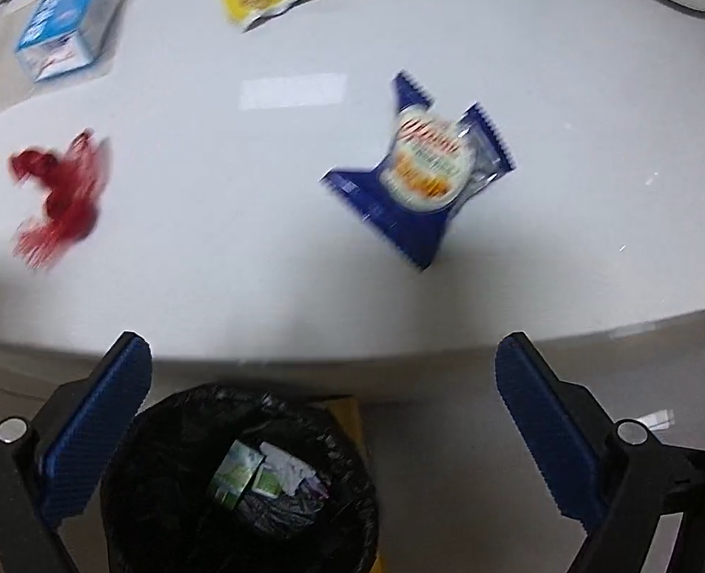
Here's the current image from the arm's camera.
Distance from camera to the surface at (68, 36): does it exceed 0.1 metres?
Yes.

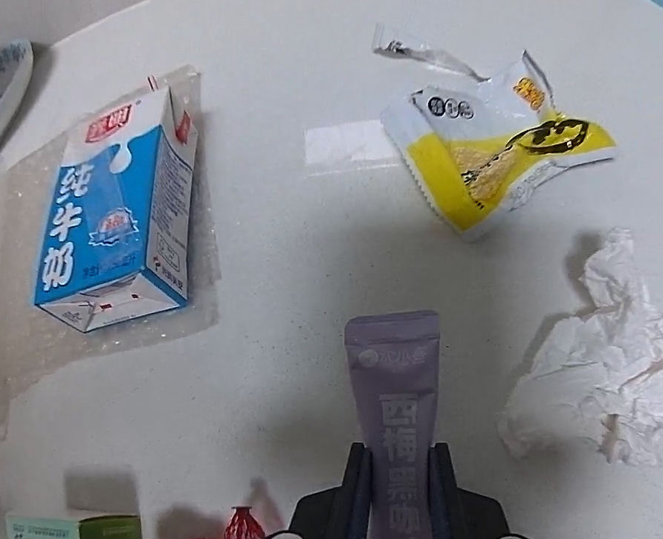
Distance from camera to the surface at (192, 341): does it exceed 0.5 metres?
No.

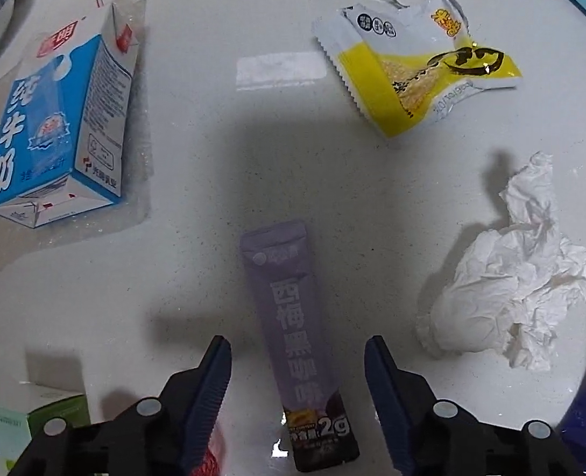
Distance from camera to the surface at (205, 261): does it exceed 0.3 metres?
No.

